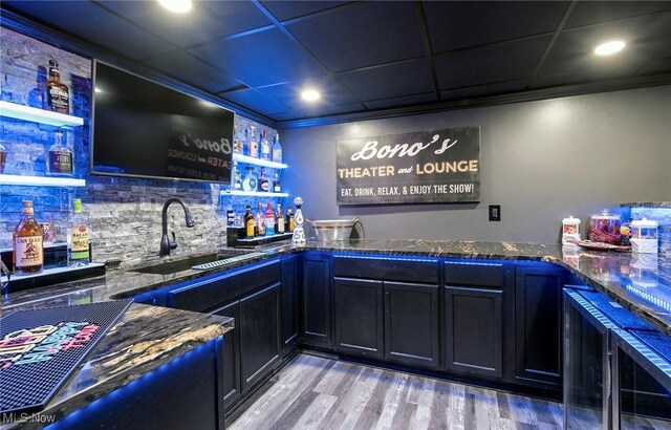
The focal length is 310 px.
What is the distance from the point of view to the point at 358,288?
2531 millimetres

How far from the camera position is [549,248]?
7.84 ft

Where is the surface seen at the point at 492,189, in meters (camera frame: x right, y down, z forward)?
(1.42, -0.23, 2.80)

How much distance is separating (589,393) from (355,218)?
2214mm

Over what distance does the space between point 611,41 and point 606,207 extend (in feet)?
4.18

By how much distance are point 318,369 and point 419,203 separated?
175cm

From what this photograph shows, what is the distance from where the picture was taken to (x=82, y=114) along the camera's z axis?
71.1 inches

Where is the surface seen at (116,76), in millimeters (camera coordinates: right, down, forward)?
(-1261, -801, 1777)

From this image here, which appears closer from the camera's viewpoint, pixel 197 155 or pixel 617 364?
pixel 617 364

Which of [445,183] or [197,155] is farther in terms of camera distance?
[445,183]

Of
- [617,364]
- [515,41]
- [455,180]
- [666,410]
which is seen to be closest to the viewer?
[666,410]

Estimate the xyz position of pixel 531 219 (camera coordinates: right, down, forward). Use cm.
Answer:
(170, 4, 268)

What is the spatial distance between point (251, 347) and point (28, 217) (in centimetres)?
138

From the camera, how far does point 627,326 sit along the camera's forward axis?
1.09 metres

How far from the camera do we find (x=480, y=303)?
2199mm

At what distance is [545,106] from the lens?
2.61 m

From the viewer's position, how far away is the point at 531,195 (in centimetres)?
268

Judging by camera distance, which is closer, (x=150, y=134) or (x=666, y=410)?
(x=666, y=410)

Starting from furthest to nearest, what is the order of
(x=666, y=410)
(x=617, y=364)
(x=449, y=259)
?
(x=449, y=259)
(x=617, y=364)
(x=666, y=410)

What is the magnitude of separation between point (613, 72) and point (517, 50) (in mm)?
950

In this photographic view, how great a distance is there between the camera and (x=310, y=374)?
2.40 metres

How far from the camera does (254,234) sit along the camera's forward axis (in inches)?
111

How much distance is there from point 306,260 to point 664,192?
2.82 m
